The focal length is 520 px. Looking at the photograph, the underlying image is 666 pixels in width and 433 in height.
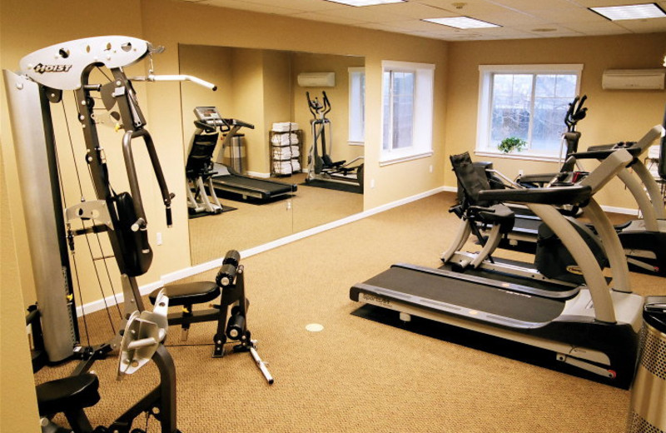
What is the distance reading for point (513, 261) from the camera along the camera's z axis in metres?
5.47

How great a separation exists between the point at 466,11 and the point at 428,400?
3808 millimetres

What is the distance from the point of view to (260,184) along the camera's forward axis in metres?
5.77

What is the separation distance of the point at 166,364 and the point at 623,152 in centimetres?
288

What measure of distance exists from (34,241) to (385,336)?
7.82 ft

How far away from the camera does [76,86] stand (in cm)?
290

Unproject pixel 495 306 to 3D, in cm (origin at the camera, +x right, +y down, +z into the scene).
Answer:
(117, 65, 375)

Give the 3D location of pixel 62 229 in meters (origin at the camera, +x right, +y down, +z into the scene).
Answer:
(-1.72, 0.08, 3.31)

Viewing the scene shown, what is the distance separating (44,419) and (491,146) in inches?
309

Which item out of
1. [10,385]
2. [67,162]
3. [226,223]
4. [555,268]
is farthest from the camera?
[226,223]

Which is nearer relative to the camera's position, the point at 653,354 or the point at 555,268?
the point at 653,354

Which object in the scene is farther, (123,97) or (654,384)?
(123,97)

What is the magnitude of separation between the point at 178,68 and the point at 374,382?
3.11 meters

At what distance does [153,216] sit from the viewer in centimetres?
449

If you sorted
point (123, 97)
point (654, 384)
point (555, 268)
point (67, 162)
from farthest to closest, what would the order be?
point (555, 268) > point (67, 162) > point (123, 97) > point (654, 384)

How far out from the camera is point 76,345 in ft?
11.3

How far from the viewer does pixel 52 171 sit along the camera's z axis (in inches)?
128

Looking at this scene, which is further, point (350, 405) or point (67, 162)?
point (67, 162)

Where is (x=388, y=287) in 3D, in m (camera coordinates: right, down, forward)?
(0.44, 0.56, 4.10)

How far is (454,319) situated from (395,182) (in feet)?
14.3

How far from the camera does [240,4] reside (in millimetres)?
4684

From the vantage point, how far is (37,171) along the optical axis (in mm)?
3141

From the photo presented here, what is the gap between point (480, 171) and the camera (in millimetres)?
5605
